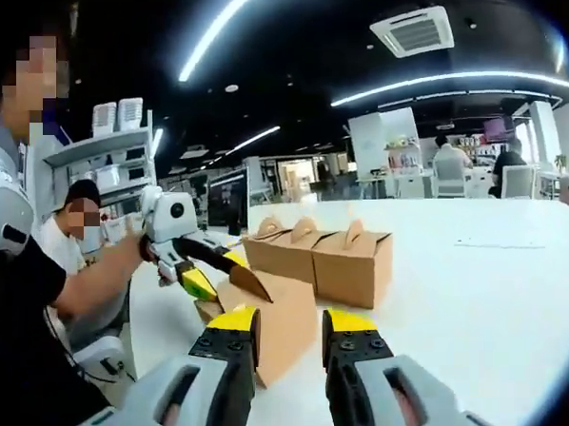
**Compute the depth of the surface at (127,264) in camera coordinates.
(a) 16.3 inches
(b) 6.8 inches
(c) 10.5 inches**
c

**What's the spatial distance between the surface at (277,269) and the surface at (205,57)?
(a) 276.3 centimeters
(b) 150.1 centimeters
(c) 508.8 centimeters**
a

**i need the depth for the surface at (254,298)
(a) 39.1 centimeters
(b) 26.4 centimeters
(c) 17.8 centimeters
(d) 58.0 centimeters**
c

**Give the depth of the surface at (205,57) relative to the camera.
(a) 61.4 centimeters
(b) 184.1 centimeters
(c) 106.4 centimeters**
b

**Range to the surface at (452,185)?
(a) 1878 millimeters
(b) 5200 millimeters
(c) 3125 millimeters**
a

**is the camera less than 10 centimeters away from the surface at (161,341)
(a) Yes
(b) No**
b

